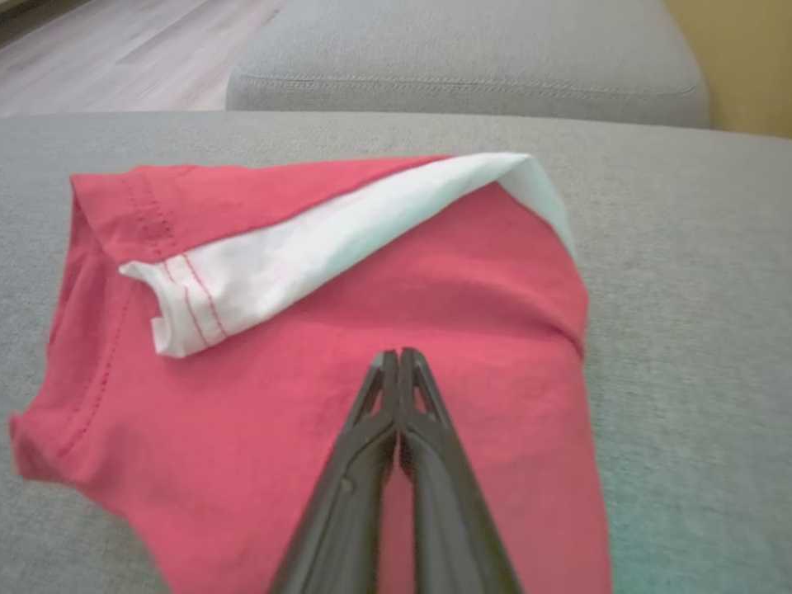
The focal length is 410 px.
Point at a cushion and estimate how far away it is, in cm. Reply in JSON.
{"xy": [552, 58], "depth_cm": 40.2}
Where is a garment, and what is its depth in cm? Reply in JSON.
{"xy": [251, 275], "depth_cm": 11.2}
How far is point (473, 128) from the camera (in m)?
0.280
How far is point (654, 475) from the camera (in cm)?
12.9
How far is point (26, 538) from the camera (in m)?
0.127
